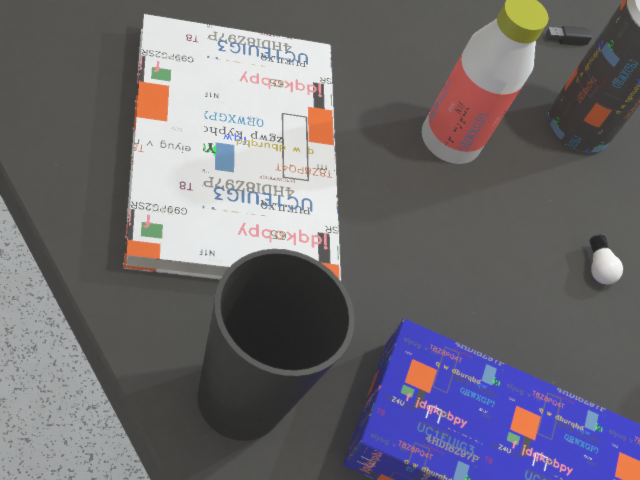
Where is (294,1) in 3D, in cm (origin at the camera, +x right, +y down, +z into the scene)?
(-1.9, -18.2, 87.8)

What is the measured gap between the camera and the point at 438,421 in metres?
0.676

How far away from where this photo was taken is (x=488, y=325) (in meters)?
0.767

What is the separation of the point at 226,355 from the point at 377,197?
243 mm

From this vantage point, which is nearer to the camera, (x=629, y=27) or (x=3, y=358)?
(x=629, y=27)

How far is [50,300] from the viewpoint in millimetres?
1417

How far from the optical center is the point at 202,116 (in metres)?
0.775

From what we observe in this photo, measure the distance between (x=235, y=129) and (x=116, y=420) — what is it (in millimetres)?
673

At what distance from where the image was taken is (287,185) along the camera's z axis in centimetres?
76.3

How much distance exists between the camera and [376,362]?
729mm

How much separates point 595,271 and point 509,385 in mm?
141

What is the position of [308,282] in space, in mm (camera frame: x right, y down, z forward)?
(-6, 23, 631)

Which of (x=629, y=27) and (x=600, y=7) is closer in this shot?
(x=629, y=27)

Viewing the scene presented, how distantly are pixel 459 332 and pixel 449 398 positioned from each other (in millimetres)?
80

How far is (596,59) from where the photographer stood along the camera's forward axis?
0.812 metres

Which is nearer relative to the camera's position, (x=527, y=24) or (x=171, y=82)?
(x=527, y=24)

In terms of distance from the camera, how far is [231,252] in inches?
28.50
